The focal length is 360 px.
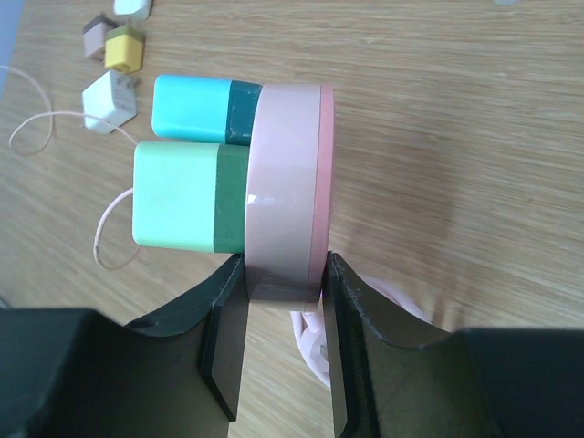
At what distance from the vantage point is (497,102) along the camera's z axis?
0.764 feet

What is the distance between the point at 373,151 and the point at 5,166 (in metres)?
0.64

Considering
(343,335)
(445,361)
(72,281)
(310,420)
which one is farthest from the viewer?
(72,281)

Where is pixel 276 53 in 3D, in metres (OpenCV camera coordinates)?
(-0.016, -0.152, 0.329)

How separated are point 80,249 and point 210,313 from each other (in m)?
0.46

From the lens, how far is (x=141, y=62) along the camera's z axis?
0.43 m

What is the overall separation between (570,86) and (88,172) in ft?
1.65

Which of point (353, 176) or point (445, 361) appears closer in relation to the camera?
point (445, 361)

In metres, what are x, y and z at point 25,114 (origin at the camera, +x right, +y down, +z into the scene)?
(-0.436, -0.169, 0.574)

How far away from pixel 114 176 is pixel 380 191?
33.3 cm

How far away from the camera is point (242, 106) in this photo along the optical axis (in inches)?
5.47

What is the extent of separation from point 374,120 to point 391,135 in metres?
0.02

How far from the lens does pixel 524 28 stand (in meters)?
0.23

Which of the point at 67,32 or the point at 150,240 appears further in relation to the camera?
the point at 67,32

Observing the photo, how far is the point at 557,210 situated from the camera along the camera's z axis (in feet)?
0.70

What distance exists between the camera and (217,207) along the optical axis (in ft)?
0.42

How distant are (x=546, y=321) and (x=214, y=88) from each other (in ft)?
0.73

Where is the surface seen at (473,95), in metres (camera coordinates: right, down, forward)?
(0.122, -0.084, 0.241)

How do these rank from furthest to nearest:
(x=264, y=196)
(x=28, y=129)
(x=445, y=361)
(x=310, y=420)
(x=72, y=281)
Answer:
(x=28, y=129) > (x=72, y=281) > (x=310, y=420) > (x=264, y=196) > (x=445, y=361)

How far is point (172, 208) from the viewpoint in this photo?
13.0 cm

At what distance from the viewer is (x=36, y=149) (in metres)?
0.55

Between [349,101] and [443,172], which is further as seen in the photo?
[349,101]

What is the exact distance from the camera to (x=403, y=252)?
0.837 ft
